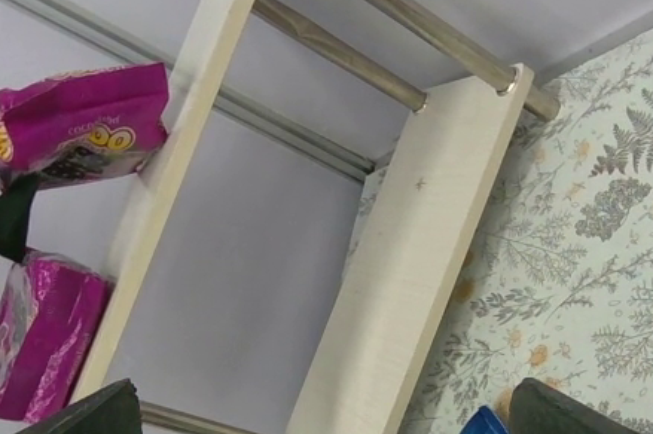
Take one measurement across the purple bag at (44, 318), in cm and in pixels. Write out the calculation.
Real size ≈ 13.3 cm
Opposite edges: (5, 417), (68, 260)
Apparent size = √((68 - 5)² + (417 - 260)²) = 169 px
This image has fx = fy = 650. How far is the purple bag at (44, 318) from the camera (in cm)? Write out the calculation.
Depth = focal length · real size / apparent size = 650 · 13.3 / 169 = 51.2 cm
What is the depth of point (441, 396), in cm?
67.6
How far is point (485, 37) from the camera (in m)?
0.703
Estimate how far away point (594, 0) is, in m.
0.623
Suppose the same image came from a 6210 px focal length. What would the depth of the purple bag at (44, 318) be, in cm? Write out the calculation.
Depth = focal length · real size / apparent size = 6210 · 13.3 / 169 = 488.7 cm
